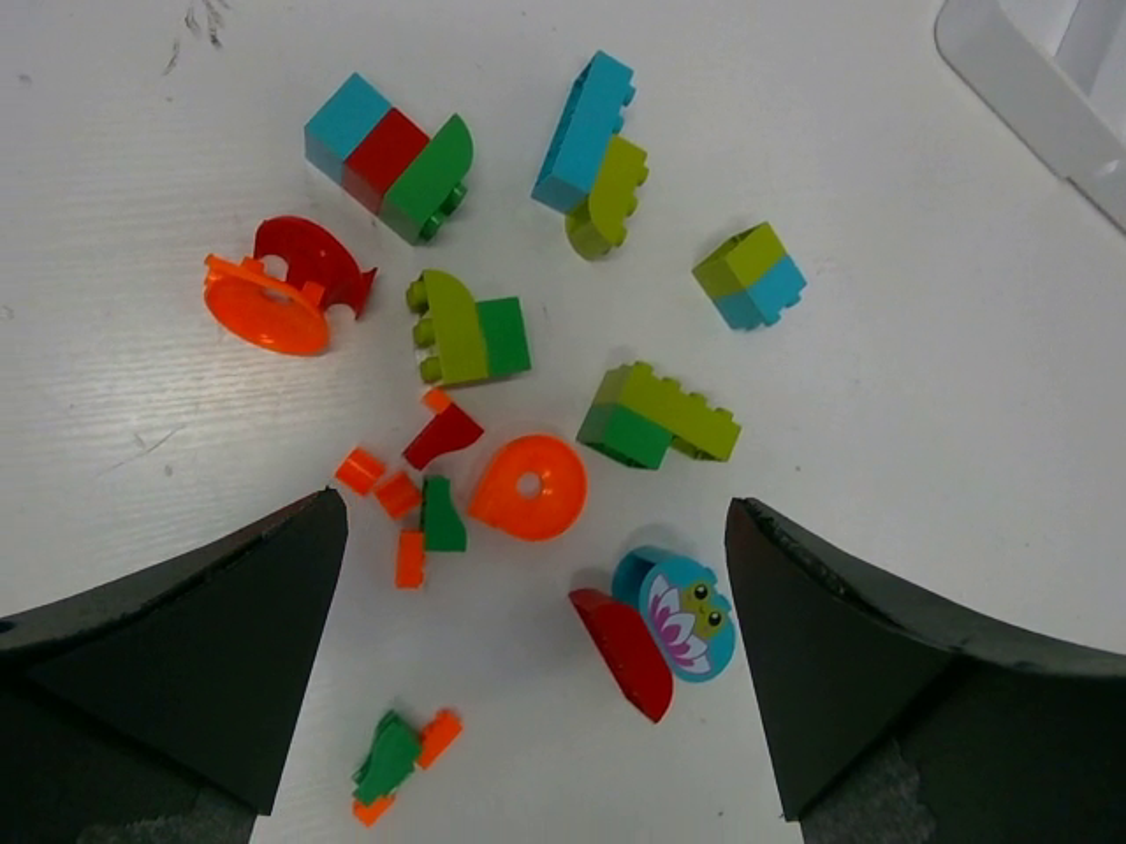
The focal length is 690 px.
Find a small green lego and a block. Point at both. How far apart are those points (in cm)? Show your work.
Small green lego: pixel (444, 528), depth ≈ 29.7 cm
Block: pixel (604, 92), depth ≈ 30.6 cm
Offset in the image plane ≈ 20.5 cm
Depth offset = 30.6 - 29.7 = 0.9 cm
Straight-line distance = √(offset in the image plane² + depth offset²) = √(20.5² + 0.9²) = 20.5 cm
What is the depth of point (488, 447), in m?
0.32
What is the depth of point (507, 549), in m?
0.32
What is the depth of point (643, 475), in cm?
34.5
